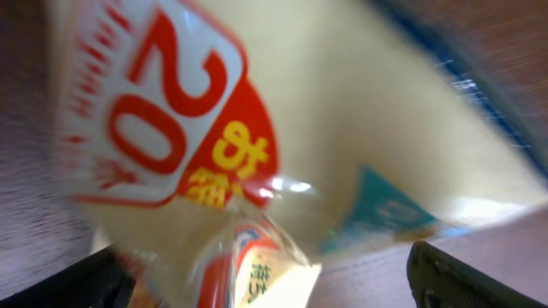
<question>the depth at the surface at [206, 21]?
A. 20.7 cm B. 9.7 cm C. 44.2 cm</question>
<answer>B.</answer>
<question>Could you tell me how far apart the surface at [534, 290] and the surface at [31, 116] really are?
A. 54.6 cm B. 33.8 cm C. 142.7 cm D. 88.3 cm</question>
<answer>B.</answer>
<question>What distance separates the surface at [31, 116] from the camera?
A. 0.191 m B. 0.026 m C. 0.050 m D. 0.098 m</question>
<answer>D.</answer>
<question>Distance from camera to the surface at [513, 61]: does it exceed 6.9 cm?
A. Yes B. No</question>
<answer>A.</answer>
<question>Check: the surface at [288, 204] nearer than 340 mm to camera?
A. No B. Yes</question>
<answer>B.</answer>
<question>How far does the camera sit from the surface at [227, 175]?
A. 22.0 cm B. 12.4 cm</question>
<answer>B.</answer>
